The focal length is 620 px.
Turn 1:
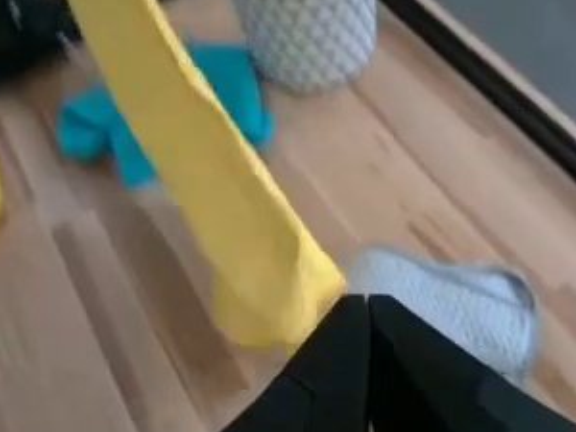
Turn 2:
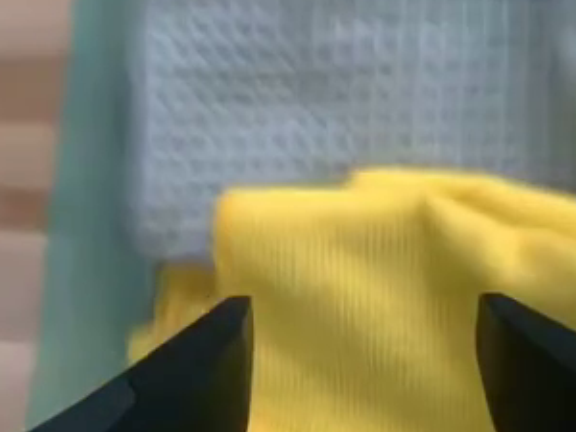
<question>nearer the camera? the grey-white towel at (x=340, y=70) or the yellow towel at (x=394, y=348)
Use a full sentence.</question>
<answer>For the grey-white towel at (x=340, y=70) versus the yellow towel at (x=394, y=348), closer to the camera is the yellow towel.</answer>
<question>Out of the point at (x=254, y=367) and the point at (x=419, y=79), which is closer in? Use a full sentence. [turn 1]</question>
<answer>Looking at the point at (x=254, y=367) and the point at (x=419, y=79), what sits nearer the lens is the point at (x=254, y=367).</answer>
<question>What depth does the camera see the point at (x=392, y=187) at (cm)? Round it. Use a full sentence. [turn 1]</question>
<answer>The point at (x=392, y=187) sits 55 centimetres from the camera.</answer>
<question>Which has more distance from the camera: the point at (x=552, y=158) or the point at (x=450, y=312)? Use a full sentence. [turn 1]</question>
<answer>Of the two, the point at (x=450, y=312) and the point at (x=552, y=158), the farther is the point at (x=552, y=158).</answer>
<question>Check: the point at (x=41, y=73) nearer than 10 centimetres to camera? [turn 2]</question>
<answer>no</answer>
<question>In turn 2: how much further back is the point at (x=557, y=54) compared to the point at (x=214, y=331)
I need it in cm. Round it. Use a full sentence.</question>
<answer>Behind the point at (x=214, y=331), at a greater camera distance, sits the point at (x=557, y=54), by 9 centimetres.</answer>
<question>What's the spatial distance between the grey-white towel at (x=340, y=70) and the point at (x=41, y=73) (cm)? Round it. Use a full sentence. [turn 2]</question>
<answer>The straight-line distance between the grey-white towel at (x=340, y=70) and the point at (x=41, y=73) is 14 centimetres.</answer>
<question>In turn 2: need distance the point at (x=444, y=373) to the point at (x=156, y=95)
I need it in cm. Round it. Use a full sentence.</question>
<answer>Measured in 3D, the distance from the point at (x=444, y=373) to the point at (x=156, y=95) is 12 centimetres.</answer>
